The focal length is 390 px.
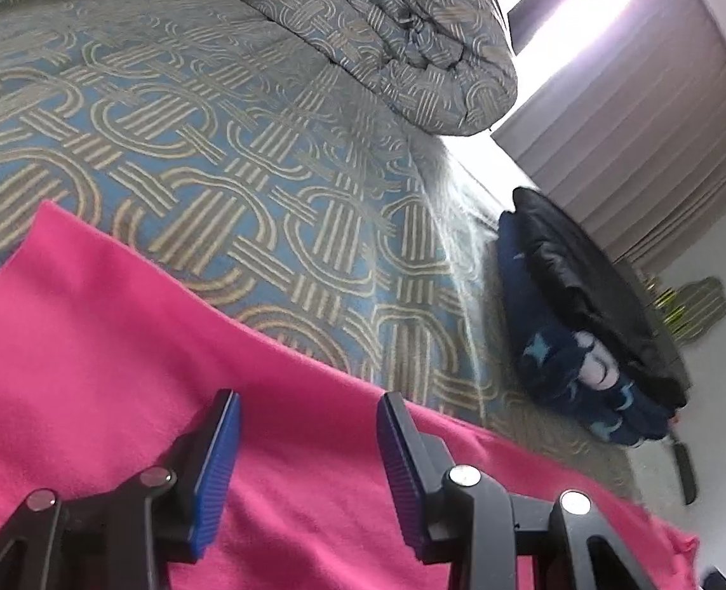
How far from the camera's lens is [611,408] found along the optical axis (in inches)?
11.18

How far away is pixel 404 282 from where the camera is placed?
0.231 m

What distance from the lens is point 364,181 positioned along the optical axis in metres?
0.279

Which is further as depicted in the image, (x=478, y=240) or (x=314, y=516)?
(x=478, y=240)

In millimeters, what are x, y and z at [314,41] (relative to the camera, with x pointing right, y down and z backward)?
(-55, -355, -463)

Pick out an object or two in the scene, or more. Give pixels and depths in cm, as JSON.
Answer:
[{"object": "bunched duvet", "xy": [363, 13], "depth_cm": 46.9}, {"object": "bed", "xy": [134, 115], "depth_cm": 16.2}, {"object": "pink pants", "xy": [121, 413], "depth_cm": 8.9}]

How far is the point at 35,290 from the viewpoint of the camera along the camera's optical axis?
8.4cm

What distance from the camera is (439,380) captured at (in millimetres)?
197

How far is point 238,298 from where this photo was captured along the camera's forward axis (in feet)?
0.468

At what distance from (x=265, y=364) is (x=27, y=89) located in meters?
0.186

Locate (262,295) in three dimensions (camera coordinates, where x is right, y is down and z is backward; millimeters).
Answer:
(-40, 0, -152)

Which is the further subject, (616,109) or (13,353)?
(616,109)

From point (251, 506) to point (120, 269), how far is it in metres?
0.083

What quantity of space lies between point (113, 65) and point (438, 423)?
0.898ft

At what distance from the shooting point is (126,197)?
0.131 m

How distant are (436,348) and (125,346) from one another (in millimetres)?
158

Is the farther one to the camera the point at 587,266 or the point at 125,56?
the point at 587,266

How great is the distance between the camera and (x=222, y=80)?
24.4cm
